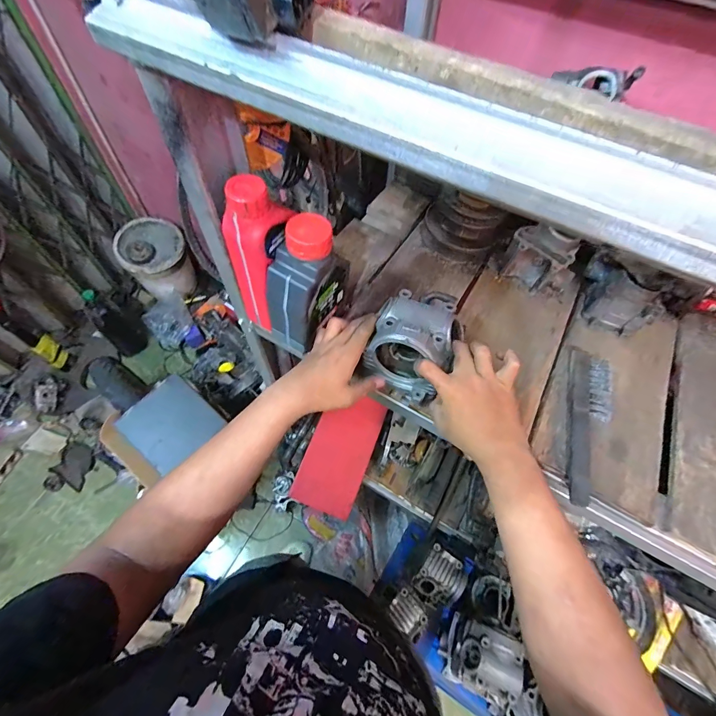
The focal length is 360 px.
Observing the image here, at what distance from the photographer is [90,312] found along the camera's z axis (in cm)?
147.3

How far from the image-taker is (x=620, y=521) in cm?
47.1

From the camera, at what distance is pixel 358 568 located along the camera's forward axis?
110.0 centimetres

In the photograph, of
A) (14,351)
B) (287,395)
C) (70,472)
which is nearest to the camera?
(287,395)

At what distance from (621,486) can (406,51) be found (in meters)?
0.542

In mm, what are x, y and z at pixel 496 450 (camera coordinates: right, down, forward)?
(152, 102, 393)

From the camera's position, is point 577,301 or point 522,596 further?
point 577,301

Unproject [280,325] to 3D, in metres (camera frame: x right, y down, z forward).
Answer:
(-0.109, -0.046, 0.501)

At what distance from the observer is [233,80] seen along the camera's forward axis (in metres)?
0.232

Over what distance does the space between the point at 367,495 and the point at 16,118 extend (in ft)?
5.253

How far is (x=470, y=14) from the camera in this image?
62.5cm

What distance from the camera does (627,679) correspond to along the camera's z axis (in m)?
0.287

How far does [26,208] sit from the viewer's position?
51.69 inches

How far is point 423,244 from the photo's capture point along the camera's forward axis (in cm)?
69.1

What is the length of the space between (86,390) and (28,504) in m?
0.465

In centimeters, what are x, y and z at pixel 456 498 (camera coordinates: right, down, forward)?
(27.2, 38.7, 98.4)

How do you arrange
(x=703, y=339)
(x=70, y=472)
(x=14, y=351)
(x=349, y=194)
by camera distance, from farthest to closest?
(x=14, y=351), (x=70, y=472), (x=349, y=194), (x=703, y=339)

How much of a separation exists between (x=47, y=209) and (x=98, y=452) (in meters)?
0.976

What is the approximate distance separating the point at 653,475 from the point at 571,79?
1.965 ft

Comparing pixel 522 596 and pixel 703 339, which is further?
pixel 703 339

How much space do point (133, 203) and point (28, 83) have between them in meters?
0.531

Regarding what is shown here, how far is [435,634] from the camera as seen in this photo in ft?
2.822

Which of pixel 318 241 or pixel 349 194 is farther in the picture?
pixel 349 194
